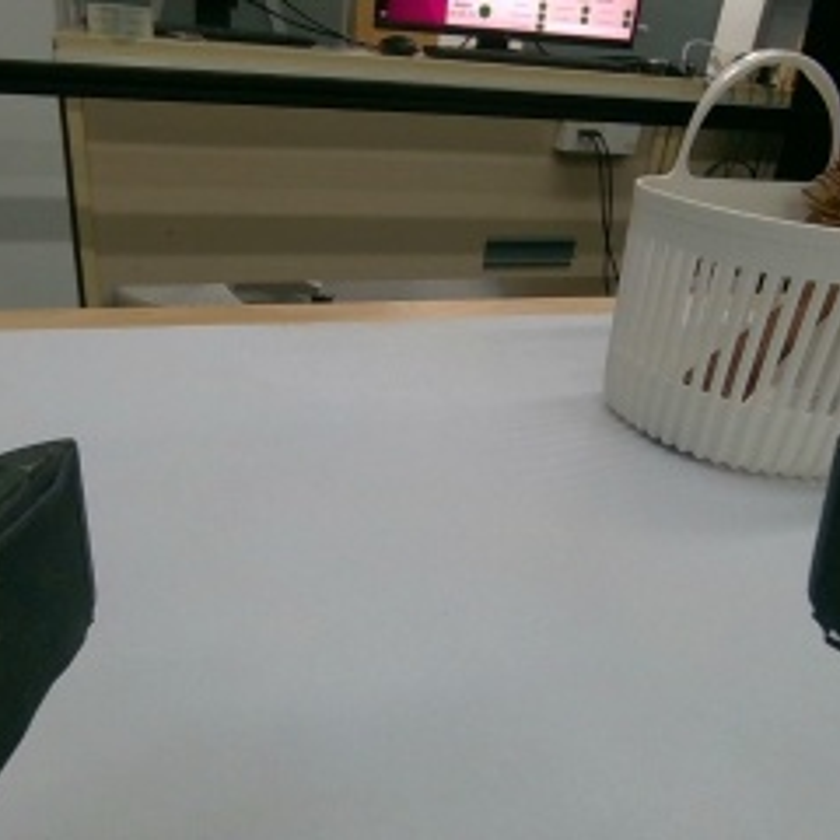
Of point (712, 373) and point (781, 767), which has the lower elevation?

point (781, 767)

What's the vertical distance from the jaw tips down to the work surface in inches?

approx. 3.6 in

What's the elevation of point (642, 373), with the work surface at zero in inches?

approx. 1.2 in

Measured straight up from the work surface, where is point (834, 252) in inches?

approx. 3.7 in

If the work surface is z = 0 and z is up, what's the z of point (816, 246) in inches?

approx. 3.7 in

